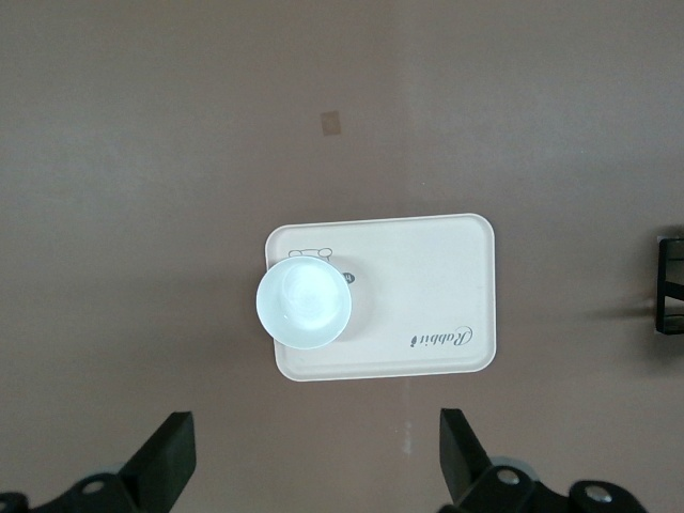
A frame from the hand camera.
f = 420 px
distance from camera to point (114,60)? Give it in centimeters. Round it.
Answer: 54 centimeters
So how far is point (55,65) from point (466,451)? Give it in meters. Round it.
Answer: 0.67 meters
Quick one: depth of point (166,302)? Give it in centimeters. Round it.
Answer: 58 centimeters
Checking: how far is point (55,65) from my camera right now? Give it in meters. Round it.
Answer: 0.54 meters
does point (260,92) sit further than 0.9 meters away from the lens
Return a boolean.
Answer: False
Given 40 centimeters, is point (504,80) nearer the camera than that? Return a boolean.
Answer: False
